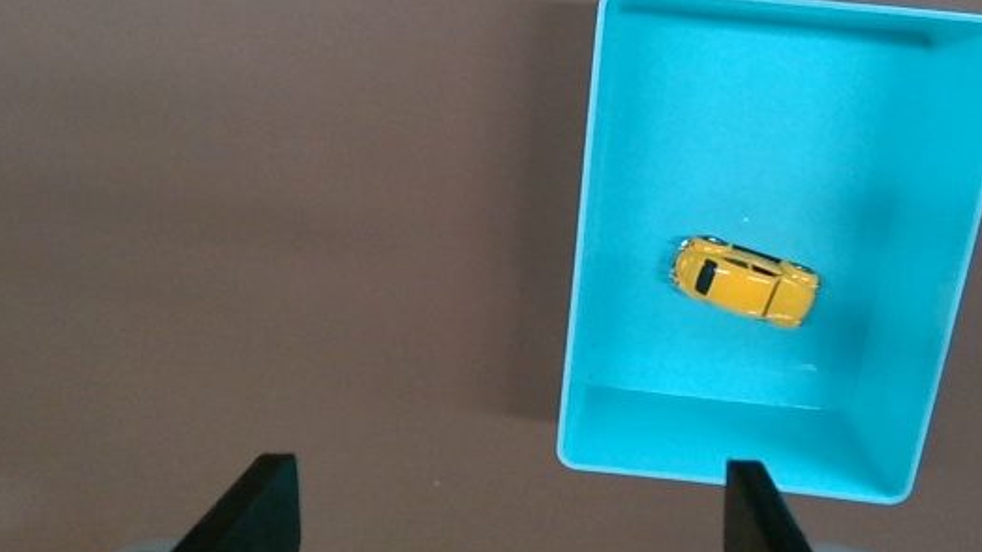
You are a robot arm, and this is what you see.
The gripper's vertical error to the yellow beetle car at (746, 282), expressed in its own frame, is 3.1 cm down.
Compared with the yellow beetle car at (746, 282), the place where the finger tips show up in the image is lower.
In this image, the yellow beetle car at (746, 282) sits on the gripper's right.
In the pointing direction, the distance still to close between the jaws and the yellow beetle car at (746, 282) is 34.7 cm.
